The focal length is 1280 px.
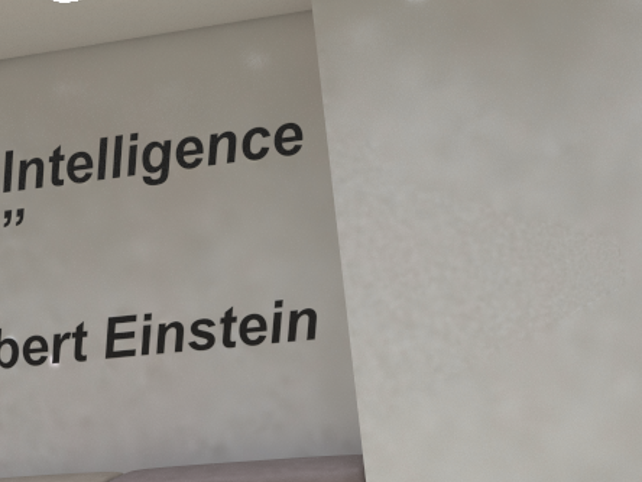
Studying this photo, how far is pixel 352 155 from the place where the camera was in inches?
305

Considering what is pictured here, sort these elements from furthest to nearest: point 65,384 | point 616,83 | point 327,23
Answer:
1. point 65,384
2. point 327,23
3. point 616,83

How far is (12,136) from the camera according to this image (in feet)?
30.6

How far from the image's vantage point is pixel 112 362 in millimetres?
9160

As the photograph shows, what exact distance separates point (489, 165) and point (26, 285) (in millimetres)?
3680

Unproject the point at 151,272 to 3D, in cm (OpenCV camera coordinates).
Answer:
(-119, 23, 905)

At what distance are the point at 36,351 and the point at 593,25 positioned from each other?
4594mm

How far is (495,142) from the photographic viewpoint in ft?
24.6

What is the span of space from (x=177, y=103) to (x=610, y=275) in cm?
332

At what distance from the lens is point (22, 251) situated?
9.33 m

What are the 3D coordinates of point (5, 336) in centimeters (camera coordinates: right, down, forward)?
(-230, 70, 939)

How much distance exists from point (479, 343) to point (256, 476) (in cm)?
180

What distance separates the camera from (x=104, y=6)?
306 inches

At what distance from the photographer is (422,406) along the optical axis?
7.67m

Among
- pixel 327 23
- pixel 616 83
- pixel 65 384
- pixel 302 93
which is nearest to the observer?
pixel 616 83

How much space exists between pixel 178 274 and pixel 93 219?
75 cm

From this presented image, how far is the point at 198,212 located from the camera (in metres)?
8.94

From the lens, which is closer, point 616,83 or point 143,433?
point 616,83

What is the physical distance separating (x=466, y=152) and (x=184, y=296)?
2.48 meters

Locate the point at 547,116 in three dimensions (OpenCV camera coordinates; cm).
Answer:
(131, -72, 741)

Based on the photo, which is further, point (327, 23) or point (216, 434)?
point (216, 434)

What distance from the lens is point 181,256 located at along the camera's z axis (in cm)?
899

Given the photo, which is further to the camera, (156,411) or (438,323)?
(156,411)
